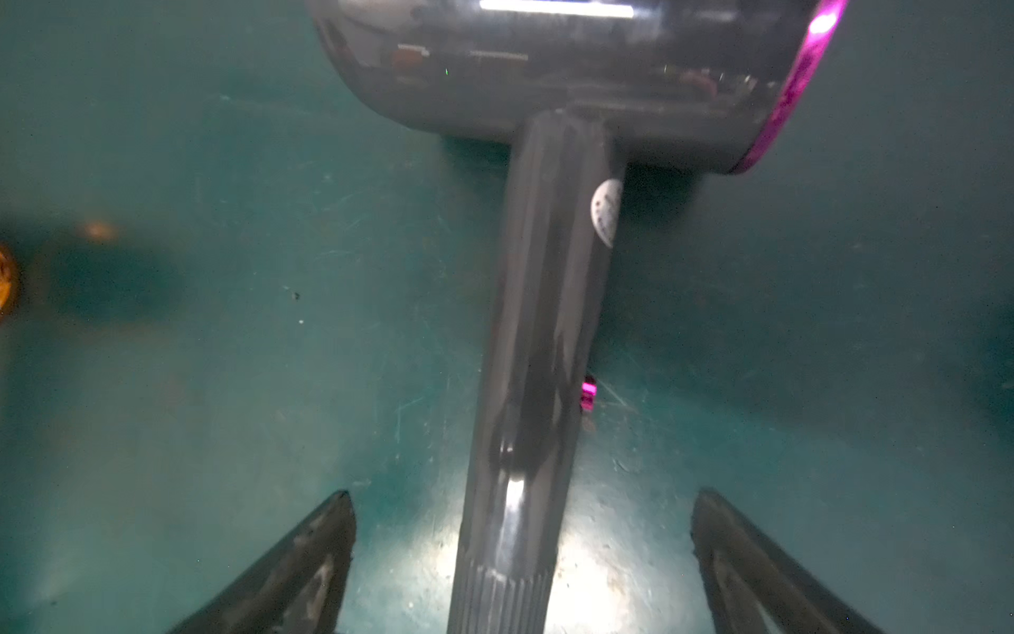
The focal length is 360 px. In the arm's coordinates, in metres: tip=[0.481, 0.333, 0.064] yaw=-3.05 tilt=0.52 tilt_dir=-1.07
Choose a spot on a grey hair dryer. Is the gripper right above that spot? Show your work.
Grey hair dryer: pixel (663, 82)
Going straight down, the gripper lands at: (525, 503)
Gap right in the picture: about 0.033 m
Gap up in the picture: about 0.095 m
Picture right, in the arm's axes = (cos(yaw), sin(yaw)) = (cos(-3.05), sin(-3.05)) = (-0.996, -0.091)
Picture up, in the arm's axes = (-sin(yaw), cos(yaw)) = (0.091, -0.996)
Move = gap right * picture right + gap up * picture up = 0.033 * (-0.996, -0.091) + 0.095 * (0.091, -0.996) = (-0.024, -0.098) m
Goal = tip + move = (0.481, 0.333) + (-0.024, -0.098) = (0.457, 0.235) m
Distance to move = sqrt((-0.024)^2 + (-0.098)^2) = 0.101 m
Lined up (within 0.02 m)? 0.101 >= 0.02, so no
